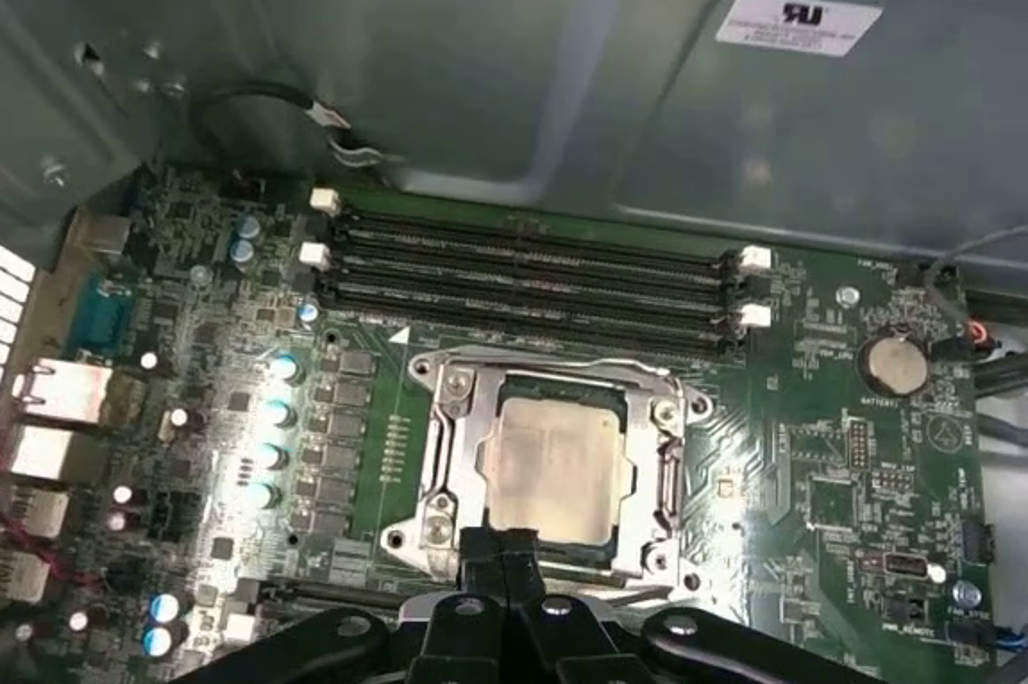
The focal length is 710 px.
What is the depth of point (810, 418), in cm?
23.8
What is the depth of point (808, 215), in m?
0.238
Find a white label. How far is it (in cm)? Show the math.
Pixel: (764, 20)
Edge pixels: (727, 15), (864, 32)
Size in the image = sqrt((864 - 727)^2 + (32 - 15)^2) = 138 px
Actual size: about 3.0 cm
Depth = focal length * actual size / size in the image = 710 * 3.0 / 138 = 15.4 cm
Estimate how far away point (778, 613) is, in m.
0.220
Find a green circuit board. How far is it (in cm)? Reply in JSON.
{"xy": [819, 477], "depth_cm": 23.3}
